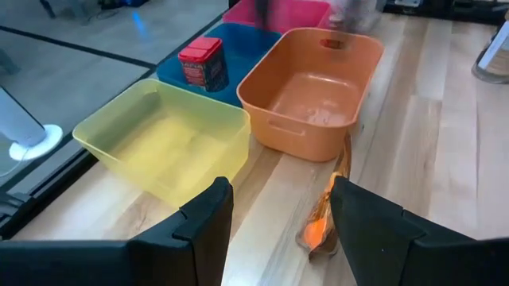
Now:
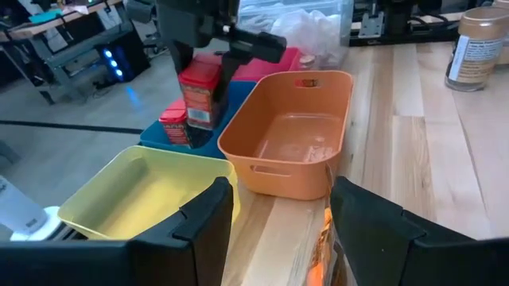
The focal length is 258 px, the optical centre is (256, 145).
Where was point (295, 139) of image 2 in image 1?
[310, 100]
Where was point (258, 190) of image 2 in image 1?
[268, 143]
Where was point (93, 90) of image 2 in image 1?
[97, 9]
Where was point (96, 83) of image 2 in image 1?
[101, 3]
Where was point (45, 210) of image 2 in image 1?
[45, 127]
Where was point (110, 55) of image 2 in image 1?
out of view
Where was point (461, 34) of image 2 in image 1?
[507, 20]
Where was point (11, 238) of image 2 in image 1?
[10, 149]
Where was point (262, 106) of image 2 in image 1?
[284, 60]
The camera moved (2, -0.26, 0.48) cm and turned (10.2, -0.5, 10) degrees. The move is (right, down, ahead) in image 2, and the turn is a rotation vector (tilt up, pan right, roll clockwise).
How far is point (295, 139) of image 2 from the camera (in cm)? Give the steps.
In image 1: (310, 100)
Lens distortion: small
Without the rotation = (310, 100) rotated by (-10.2, 0.5, -10) degrees = (307, 137)
Shift in x = 307 - 295 = 12 px
Pixels from centre = 307 - 256 = 51 px
Depth = (focal length × move right - pixels from centre × move ahead) / shift = (258 × 2 - 51 × 0.48) / 12 = (516 - 24.48) / 12 = 491.52 / 12 = 41.0 cm
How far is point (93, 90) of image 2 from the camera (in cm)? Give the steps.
In image 1: (97, 9)
Lens distortion: small
Without the rotation = (97, 9) rotated by (-10.2, 0.5, -10) degrees = (94, 90)
Shift in x = 94 - 93 = 1 px, too small to triangulate
Depth by eye ≈ 330.4 cm
